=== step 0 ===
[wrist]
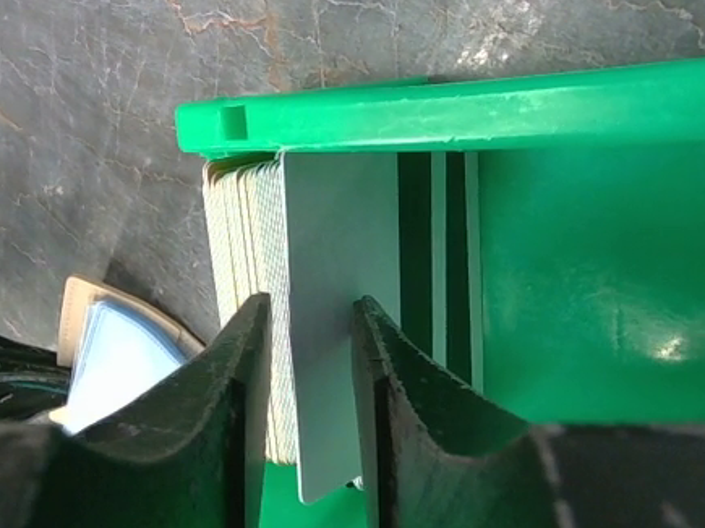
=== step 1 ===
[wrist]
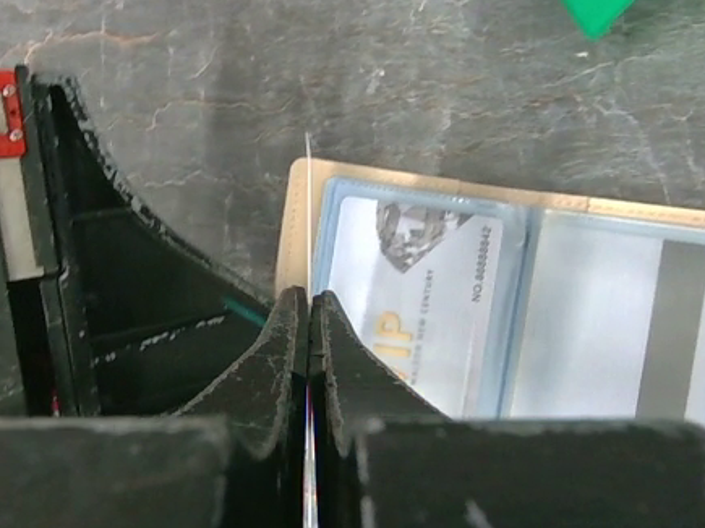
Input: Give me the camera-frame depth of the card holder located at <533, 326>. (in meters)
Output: 0.212
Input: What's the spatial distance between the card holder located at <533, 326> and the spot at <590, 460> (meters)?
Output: 0.184
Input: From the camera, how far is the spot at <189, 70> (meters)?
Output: 0.270
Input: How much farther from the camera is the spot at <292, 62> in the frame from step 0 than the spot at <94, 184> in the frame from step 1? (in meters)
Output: 0.038
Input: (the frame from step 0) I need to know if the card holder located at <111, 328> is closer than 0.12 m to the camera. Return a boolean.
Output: false
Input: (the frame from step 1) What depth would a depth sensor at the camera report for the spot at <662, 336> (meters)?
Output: 0.201
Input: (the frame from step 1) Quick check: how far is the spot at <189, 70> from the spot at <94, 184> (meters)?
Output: 0.121
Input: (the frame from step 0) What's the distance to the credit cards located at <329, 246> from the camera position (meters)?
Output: 0.147
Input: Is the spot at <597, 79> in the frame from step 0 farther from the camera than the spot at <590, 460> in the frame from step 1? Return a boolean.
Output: true
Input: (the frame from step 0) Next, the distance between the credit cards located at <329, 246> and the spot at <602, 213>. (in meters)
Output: 0.073
